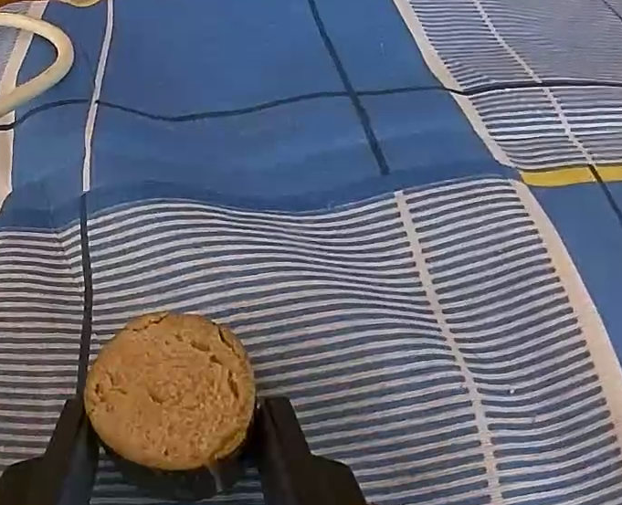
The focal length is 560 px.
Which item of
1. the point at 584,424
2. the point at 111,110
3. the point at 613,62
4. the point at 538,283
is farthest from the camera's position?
the point at 613,62

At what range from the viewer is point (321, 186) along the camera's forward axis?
0.166 metres

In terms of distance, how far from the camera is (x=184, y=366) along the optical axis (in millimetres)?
106

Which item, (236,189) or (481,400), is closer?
(481,400)

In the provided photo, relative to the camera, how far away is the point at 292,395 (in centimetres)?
12.4

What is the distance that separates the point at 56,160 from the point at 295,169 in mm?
77

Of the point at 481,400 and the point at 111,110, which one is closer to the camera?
the point at 481,400

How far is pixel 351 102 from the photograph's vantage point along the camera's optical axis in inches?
7.54

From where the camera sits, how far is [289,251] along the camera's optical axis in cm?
15.0

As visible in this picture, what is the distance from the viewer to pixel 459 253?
15.1cm

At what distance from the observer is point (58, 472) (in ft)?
0.268

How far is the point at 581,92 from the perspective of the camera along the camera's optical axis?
0.201 meters

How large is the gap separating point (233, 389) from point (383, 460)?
0.122 ft

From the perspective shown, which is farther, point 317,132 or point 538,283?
point 317,132

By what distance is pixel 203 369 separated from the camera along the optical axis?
0.106m

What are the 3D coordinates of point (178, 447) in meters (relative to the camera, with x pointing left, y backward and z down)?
(0.023, -0.097, 0.036)

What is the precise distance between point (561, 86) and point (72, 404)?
0.670 ft

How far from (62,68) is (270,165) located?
87 mm

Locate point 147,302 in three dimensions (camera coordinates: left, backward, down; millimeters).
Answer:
(41, -138, 13)

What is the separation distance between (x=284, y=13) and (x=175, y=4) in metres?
0.050

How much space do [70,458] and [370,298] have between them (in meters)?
0.082

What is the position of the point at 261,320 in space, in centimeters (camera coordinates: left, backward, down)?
(1.2, -13.7, 1.7)

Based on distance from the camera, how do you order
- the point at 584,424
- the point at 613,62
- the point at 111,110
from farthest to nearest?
the point at 613,62 → the point at 111,110 → the point at 584,424
